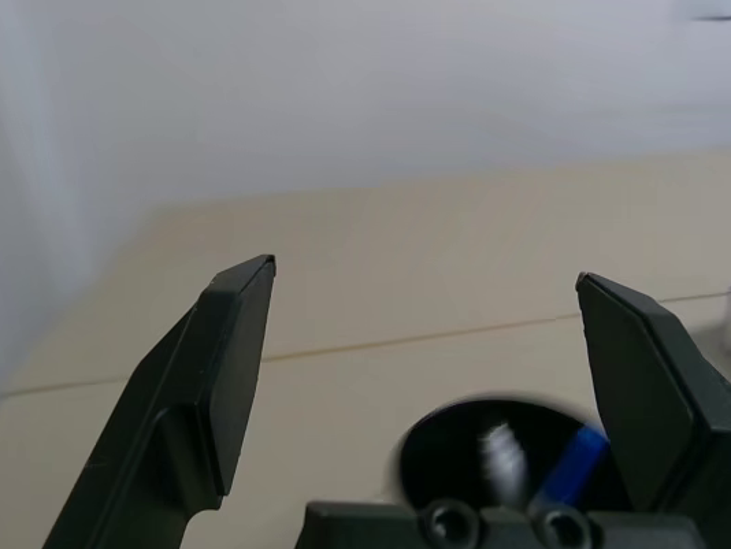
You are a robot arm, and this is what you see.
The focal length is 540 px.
Find the depth of the point at x=26, y=81.
(A) 87.1 centimeters
(B) 45.3 centimeters
A
What's the as-the-crow-flies distance from the point at x=26, y=81 to the point at x=14, y=431?
(A) 69.7 centimeters
(B) 44.5 centimeters
A
Estimate how far the point at x=455, y=108 lies from the point at x=405, y=44 in the physical scene.
(A) 28.1 centimeters
(B) 14.1 centimeters
(C) 7.0 centimeters
B
Where along the depth axis is the point at x=455, y=108, counting from the camera?
(A) 95.4 centimeters
(B) 199.4 centimeters
A
What's the camera depth reading for the point at x=215, y=11?
(A) 41.8 centimeters
(B) 86.1 centimeters
(C) 177.0 centimeters
B
Would the point at x=694, y=234 be more than 42 centimeters from the camera in this shot?
(A) No
(B) Yes
B
Between the point at x=331, y=48 and the point at x=14, y=431, which is nearer the lens?
(A) the point at x=14, y=431
(B) the point at x=331, y=48
A
